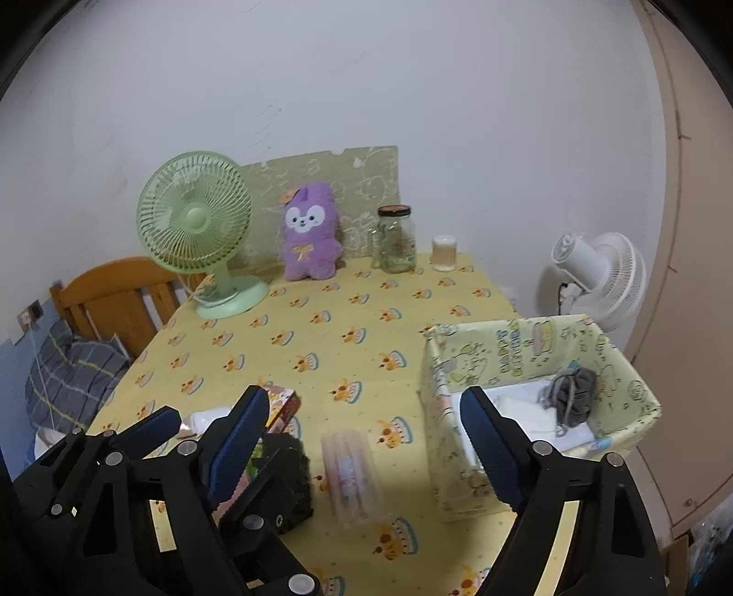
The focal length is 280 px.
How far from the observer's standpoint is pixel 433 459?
0.214 meters

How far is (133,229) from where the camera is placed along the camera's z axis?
0.629 metres

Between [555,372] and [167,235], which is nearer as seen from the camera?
[555,372]

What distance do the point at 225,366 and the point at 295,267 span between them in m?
0.294

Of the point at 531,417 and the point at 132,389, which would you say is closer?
the point at 531,417

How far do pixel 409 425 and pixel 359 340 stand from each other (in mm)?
166

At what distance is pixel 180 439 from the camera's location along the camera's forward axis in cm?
26.7

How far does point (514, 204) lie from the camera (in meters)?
0.636

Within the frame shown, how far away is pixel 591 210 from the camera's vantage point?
2.031 feet

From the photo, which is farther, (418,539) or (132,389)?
(132,389)

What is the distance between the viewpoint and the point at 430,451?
229mm

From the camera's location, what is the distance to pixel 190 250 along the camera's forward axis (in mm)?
402

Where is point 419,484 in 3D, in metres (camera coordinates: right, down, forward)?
(0.050, 0.155, 0.220)

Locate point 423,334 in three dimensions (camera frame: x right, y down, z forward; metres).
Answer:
(0.088, 0.031, 0.415)

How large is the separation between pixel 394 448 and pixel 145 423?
22.3cm

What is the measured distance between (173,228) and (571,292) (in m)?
0.889

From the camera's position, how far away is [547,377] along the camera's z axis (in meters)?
0.281
